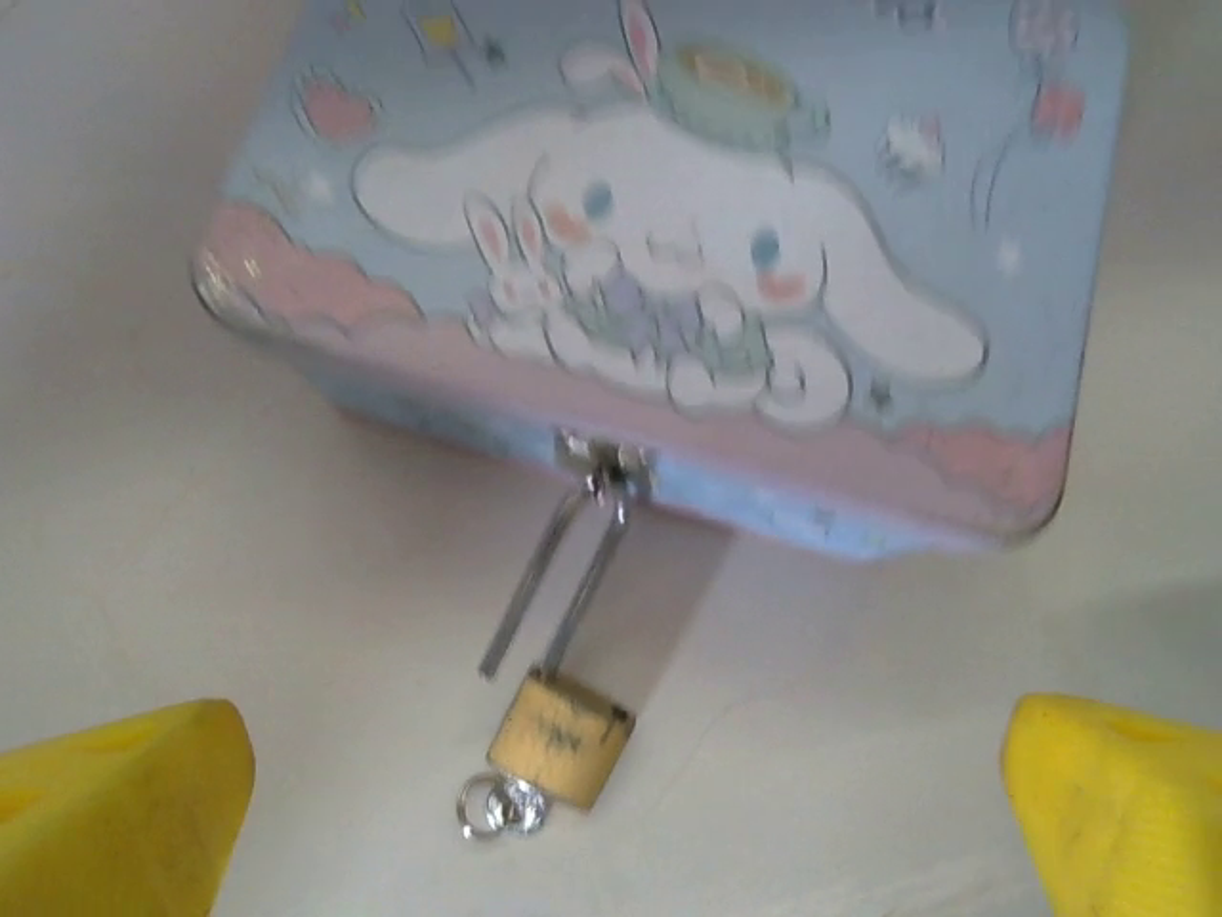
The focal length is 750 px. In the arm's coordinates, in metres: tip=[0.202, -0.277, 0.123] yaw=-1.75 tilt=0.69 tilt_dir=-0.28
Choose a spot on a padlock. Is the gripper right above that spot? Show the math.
Padlock: pixel (558, 742)
Spot straight below the gripper: (591, 684)
Error right in the picture ≈ -0.009 m
Error up in the picture ≈ -0.013 m
Picture right, in the arm's axes = (cos(yaw), sin(yaw)) = (cos(-1.75), sin(-1.75)) = (-0.178, -0.984)
Picture up, in the arm's axes = (-sin(yaw), cos(yaw)) = (0.984, -0.178)
Move = error right * picture right + error up * picture up = -0.009 * (-0.178, -0.984) + (-0.013) * (0.984, -0.178) = (-0.011, 0.011) m
New position = tip + move = (0.202, -0.277) + (-0.011, 0.011) = (0.191, -0.266) m
Length of the move = sqrt((-0.011)^2 + 0.011^2) = 0.016 m
Lined up (within 0.02 m)? 0.016 < 0.02, so yes
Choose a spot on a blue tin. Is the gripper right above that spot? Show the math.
Blue tin: pixel (669, 230)
Spot straight below the gripper: (591, 684)
Error right in the picture ≈ 0.013 m
Error up in the picture ≈ 0.091 m
Picture right, in the arm's axes = (cos(yaw), sin(yaw)) = (cos(-1.75), sin(-1.75)) = (-0.178, -0.984)
Picture up, in the arm's axes = (-sin(yaw), cos(yaw)) = (0.984, -0.178)
Move = error right * picture right + error up * picture up = 0.013 * (-0.178, -0.984) + 0.091 * (0.984, -0.178) = (0.087, -0.029) m
New position = tip + move = (0.202, -0.277) + (0.087, -0.029) = (0.289, -0.306) m
Length of the move = sqrt(0.087^2 + (-0.029)^2) = 0.092 m
Lined up (within 0.02 m)? 0.092 >= 0.02, so no
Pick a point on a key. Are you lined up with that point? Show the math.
Key: pixel (501, 809)
Spot straight below the gripper: (591, 684)
Error right in the picture ≈ -0.024 m
Error up in the picture ≈ -0.032 m
Picture right, in the arm's axes = (cos(yaw), sin(yaw)) = (cos(-1.75), sin(-1.75)) = (-0.178, -0.984)
Picture up, in the arm's axes = (-sin(yaw), cos(yaw)) = (0.984, -0.178)
Move = error right * picture right + error up * picture up = -0.024 * (-0.178, -0.984) + (-0.032) * (0.984, -0.178) = (-0.027, 0.029) m
New position = tip + move = (0.202, -0.277) + (-0.027, 0.029) = (0.175, -0.248) m
Length of the move = sqrt((-0.027)^2 + 0.029^2) = 0.040 m
Lined up (within 0.02 m)? 0.040 >= 0.02, so no
